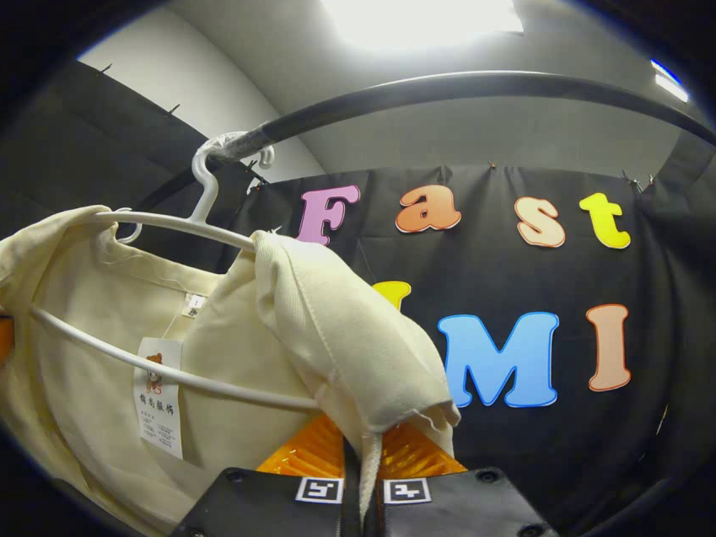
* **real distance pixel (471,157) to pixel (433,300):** 92.3 inches
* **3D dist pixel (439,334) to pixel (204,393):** 25.3 inches
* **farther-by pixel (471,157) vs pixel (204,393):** 88.2 inches
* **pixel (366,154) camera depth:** 104.6 inches
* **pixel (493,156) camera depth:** 89.0 inches
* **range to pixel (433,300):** 28.8 inches
